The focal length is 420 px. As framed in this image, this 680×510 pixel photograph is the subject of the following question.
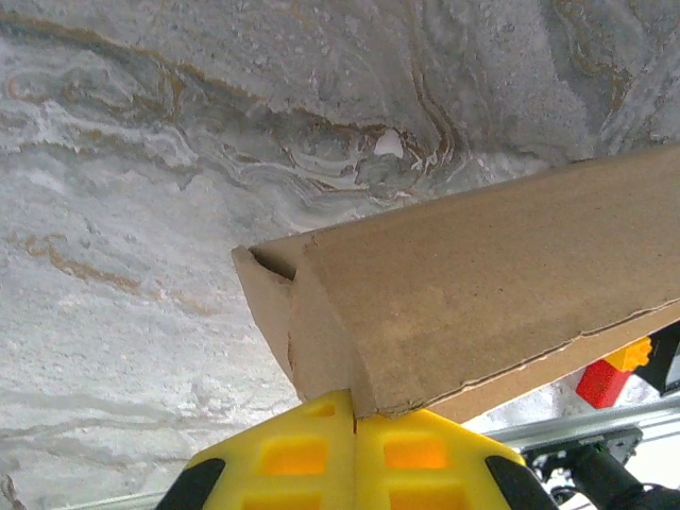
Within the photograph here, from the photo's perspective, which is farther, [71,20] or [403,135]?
[403,135]

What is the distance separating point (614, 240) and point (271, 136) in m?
0.189

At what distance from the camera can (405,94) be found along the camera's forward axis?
268mm

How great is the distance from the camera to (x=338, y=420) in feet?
0.244

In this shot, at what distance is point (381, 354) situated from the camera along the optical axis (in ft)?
0.291

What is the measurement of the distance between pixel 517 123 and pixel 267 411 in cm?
29.7

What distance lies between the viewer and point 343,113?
0.260 metres

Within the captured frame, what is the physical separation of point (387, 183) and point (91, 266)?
0.636 feet

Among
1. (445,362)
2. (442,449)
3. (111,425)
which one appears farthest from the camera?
(111,425)

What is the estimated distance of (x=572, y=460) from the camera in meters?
0.541

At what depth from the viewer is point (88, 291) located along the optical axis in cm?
25.2

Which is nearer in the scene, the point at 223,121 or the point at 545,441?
the point at 223,121

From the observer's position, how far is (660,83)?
1.104ft

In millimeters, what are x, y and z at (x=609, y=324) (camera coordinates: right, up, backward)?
(69, -18, -107)

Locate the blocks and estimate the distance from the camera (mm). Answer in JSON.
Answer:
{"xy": [611, 375], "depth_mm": 443}

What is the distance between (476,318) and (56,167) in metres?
0.229

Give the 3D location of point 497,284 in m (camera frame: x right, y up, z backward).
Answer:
(0.041, -0.008, -0.111)

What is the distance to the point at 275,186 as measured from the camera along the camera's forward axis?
0.868 feet
